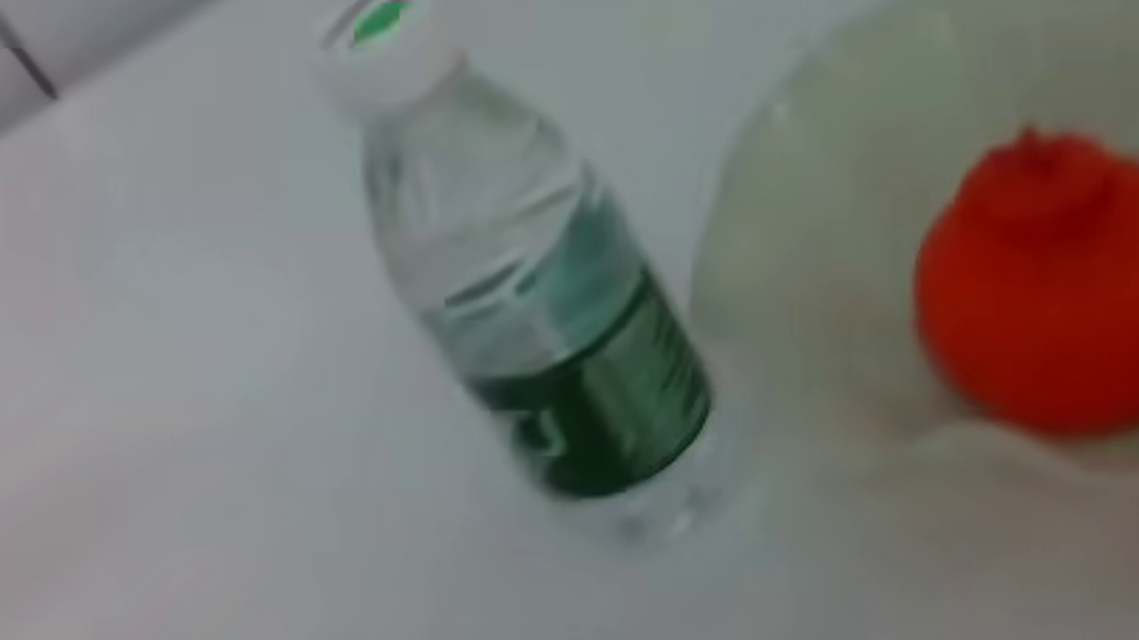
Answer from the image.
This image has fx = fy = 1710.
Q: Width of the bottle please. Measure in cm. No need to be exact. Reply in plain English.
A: Best guess: 6 cm.
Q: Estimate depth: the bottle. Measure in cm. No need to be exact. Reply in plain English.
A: Roughly 42 cm.
